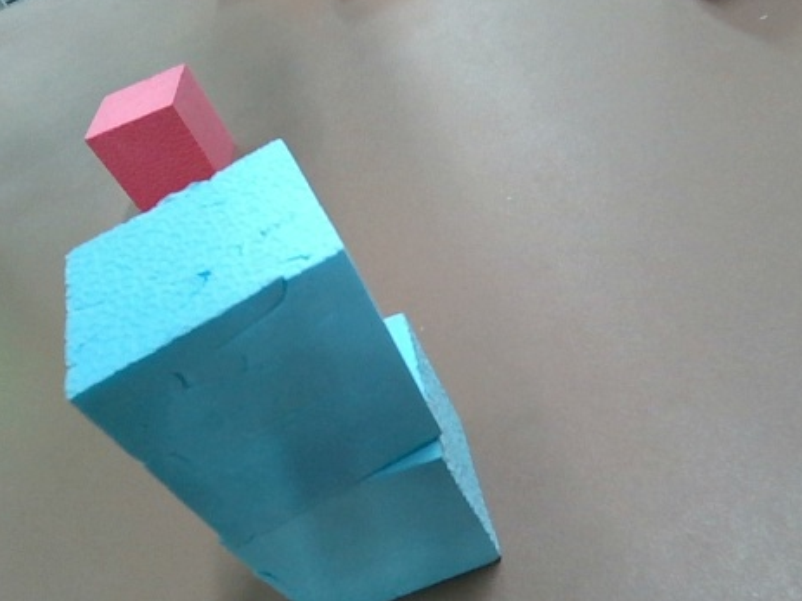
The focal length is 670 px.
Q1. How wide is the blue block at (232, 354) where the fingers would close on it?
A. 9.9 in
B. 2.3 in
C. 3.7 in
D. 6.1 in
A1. B

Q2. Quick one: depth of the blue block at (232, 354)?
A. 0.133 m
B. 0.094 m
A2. A

